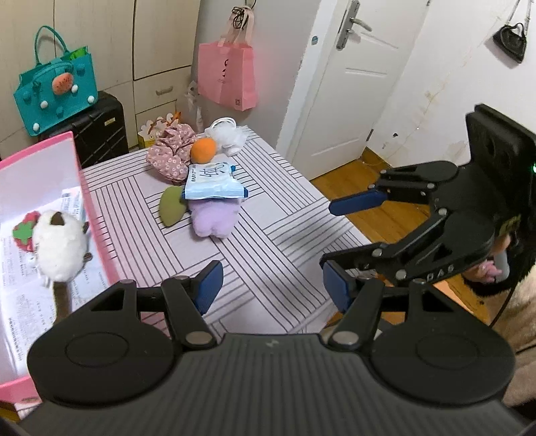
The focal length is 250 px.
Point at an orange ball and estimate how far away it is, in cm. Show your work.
Position in the image: (203, 150)
Opposite edges: (190, 150), (216, 150)
Size in the image = 216 - 190 = 26 px
Real size: about 4.2 cm
Distance = focal length * real size / size in the image = 250 * 4.2 / 26 = 40.4 cm
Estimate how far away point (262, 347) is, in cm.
5.4
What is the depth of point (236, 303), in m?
0.281
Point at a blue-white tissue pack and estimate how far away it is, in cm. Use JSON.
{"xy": [213, 184], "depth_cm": 31.8}
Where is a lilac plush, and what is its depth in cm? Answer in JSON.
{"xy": [214, 218], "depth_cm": 30.4}
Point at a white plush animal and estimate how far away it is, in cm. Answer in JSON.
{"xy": [60, 248], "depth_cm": 19.8}
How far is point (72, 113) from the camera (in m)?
0.618
